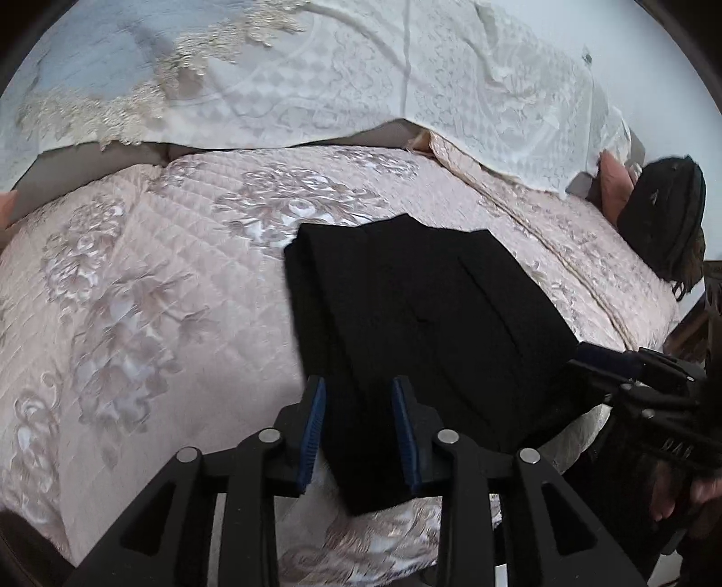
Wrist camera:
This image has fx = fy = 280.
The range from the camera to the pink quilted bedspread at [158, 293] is 0.181 m.
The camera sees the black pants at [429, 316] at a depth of 0.172 m.
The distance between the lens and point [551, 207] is 0.511 m.
